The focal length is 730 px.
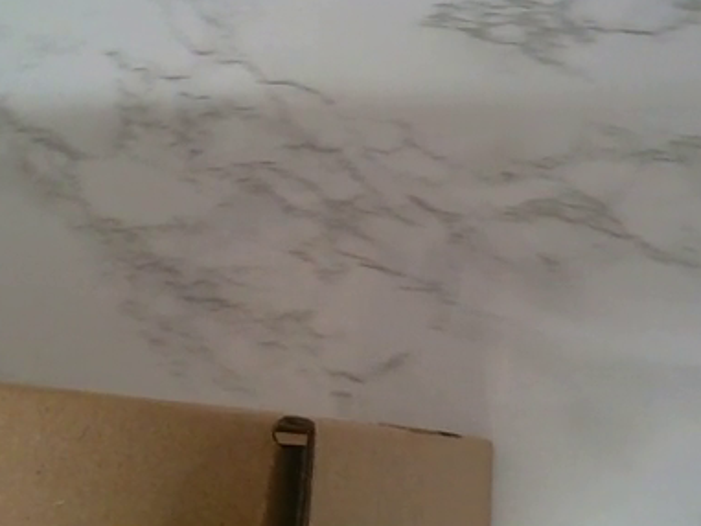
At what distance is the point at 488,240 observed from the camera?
0.259m

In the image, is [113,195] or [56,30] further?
[56,30]

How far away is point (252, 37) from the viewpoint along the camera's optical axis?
1.053ft

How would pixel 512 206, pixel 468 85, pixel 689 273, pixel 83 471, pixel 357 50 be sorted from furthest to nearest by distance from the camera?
pixel 357 50
pixel 468 85
pixel 512 206
pixel 689 273
pixel 83 471

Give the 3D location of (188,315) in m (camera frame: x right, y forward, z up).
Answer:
(-0.065, 0.288, -0.021)

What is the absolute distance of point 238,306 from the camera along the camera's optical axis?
28.3 centimetres

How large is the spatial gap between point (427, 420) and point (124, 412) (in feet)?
0.514

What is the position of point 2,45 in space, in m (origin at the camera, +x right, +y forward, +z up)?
(-0.178, 0.372, 0.112)

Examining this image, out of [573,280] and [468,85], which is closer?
[573,280]

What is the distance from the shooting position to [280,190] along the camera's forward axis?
293 millimetres

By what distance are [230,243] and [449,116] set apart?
0.326 ft

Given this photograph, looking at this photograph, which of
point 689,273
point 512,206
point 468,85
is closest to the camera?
point 689,273

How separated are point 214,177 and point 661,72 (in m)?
0.176

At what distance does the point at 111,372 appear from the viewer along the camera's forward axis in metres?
0.292

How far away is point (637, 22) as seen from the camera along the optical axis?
266 millimetres

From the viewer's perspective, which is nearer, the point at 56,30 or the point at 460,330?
the point at 460,330

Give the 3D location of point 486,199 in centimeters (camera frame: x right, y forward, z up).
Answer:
(4.9, 26.4, 2.3)

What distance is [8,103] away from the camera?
35.8 centimetres

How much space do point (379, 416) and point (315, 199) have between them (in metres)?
0.089

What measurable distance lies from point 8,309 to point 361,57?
189mm

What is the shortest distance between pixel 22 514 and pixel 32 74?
30.7 cm

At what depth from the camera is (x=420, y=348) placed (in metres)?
0.254

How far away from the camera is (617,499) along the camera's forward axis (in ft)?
0.722
